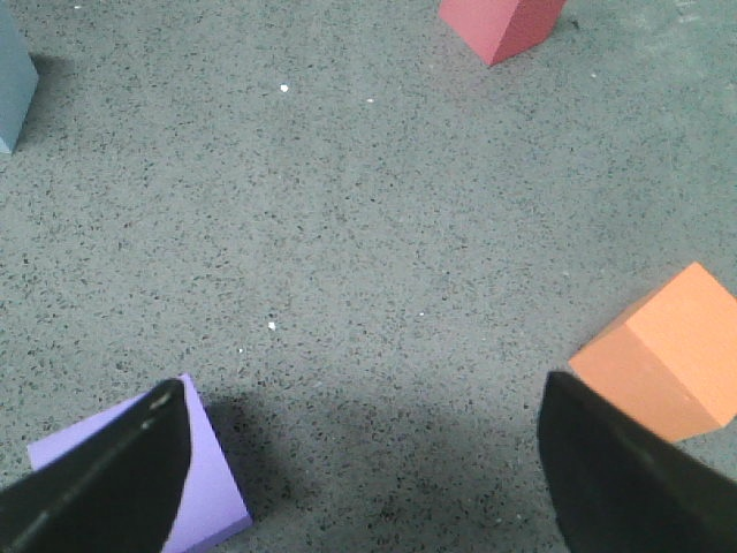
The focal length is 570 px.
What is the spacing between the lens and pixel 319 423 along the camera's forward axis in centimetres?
28.5

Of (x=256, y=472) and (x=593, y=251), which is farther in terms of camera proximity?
(x=593, y=251)

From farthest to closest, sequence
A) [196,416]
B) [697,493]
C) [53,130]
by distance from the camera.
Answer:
[53,130] → [196,416] → [697,493]

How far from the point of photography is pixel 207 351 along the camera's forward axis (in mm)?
292

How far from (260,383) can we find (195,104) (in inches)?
7.33

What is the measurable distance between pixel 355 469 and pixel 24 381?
16.4 centimetres

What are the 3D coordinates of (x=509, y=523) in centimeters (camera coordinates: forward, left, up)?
(27.8, -7.0, -12.6)

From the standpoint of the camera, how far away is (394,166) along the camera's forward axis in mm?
365

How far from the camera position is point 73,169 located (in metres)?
0.328

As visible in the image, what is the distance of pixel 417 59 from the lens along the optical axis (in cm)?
41.2

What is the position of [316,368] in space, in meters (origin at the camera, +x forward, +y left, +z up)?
(0.297, 0.026, -0.055)

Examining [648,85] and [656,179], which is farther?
[648,85]

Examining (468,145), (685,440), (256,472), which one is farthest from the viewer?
(468,145)

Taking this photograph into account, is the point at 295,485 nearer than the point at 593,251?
Yes

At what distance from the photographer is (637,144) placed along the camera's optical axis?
40.8cm

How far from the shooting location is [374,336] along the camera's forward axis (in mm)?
310

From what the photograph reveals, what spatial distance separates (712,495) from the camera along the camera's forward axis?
7.0 centimetres

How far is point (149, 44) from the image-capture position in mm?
379

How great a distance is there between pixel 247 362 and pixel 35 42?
255 mm

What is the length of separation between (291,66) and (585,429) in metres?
0.351

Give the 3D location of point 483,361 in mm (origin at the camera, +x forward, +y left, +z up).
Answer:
(314, -65, -54)

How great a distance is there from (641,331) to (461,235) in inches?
4.67

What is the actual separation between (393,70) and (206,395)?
255mm
